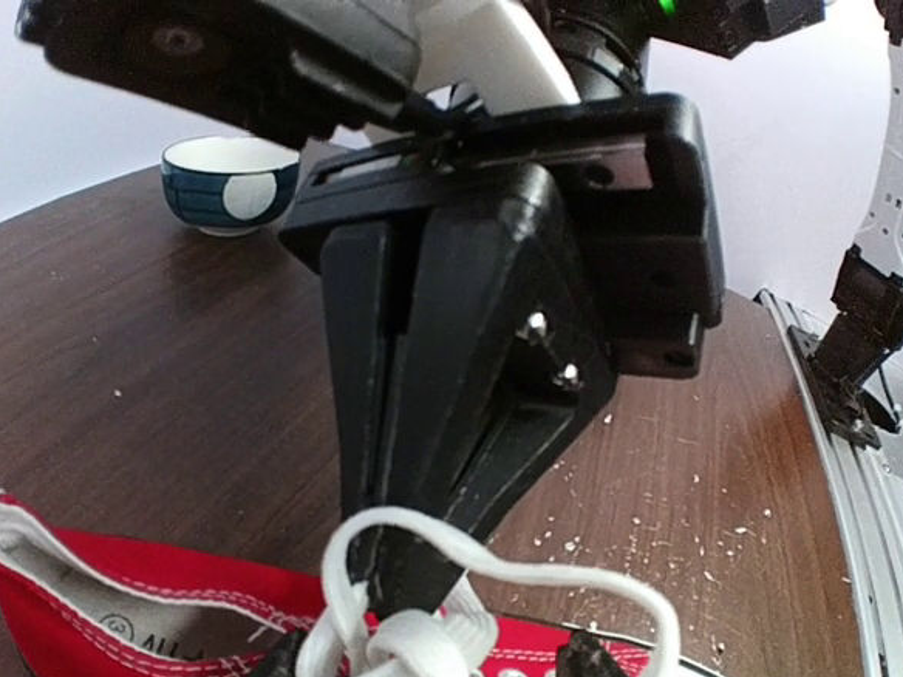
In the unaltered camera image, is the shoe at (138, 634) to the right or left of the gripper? Left
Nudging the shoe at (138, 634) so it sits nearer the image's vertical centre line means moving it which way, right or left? Right
